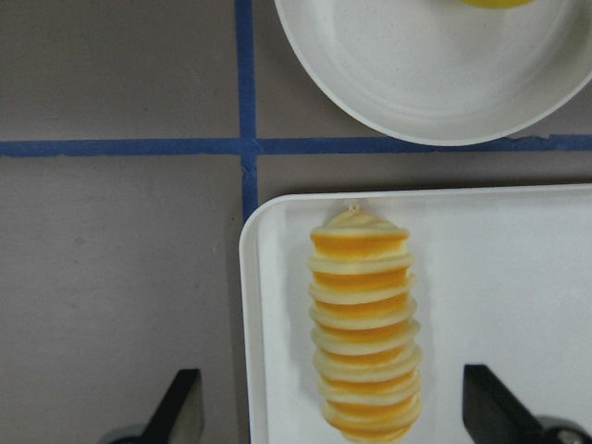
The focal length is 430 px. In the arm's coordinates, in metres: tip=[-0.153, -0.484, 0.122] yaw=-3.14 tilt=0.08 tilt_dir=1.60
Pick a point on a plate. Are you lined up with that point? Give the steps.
Plate: at (445, 73)
Where the gripper would land: (318, 294)
Gap right in the picture: about 0.076 m
Gap up in the picture: about 0.127 m
Picture right, in the arm's axes = (cos(yaw), sin(yaw)) = (cos(-3.14), sin(-3.14)) = (-1.000, -0.002)
Picture up, in the arm's axes = (-sin(yaw), cos(yaw)) = (0.002, -1.000)
Move = gap right * picture right + gap up * picture up = 0.076 * (-1.000, -0.002) + 0.127 * (0.002, -1.000) = (-0.076, -0.127) m
Goal = tip + move = (-0.153, -0.484) + (-0.076, -0.127) = (-0.229, -0.611) m
Distance to move = sqrt((-0.076)^2 + (-0.127)^2) = 0.148 m
Lined up (within 0.02 m)? 0.148 >= 0.02, so no
